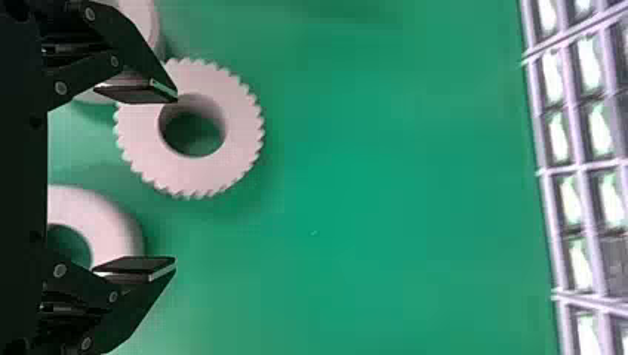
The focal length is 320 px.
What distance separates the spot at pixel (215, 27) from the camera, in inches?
12 inches.
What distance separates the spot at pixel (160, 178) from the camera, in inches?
9 inches.
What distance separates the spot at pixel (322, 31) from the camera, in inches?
14 inches.
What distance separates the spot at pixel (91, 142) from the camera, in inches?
10 inches.
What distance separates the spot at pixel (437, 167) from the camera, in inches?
15 inches.
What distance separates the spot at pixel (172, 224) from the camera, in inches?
11 inches.
